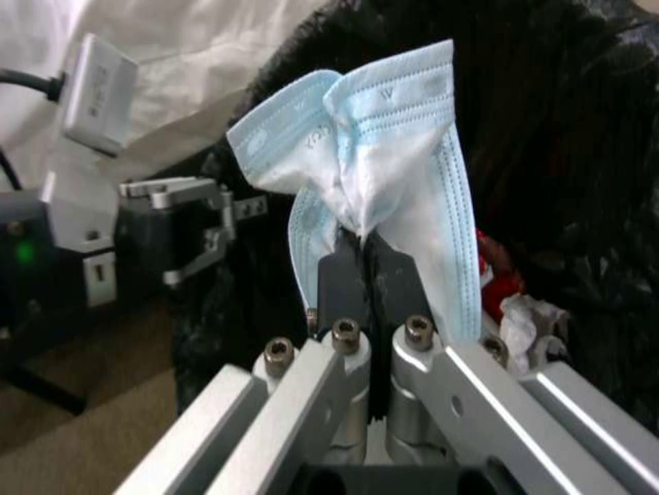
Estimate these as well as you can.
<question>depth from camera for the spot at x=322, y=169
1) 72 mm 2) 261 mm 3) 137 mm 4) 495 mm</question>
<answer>3) 137 mm</answer>
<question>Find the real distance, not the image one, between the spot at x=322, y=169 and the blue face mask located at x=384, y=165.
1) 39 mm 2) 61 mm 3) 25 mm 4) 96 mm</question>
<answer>3) 25 mm</answer>
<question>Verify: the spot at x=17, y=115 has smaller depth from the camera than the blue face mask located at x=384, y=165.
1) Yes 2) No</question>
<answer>2) No</answer>
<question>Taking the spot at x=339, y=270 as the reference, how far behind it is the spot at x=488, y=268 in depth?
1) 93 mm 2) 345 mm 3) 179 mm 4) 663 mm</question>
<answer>3) 179 mm</answer>
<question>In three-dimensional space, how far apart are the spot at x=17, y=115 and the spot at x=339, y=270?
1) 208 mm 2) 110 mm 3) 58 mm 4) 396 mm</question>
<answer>4) 396 mm</answer>
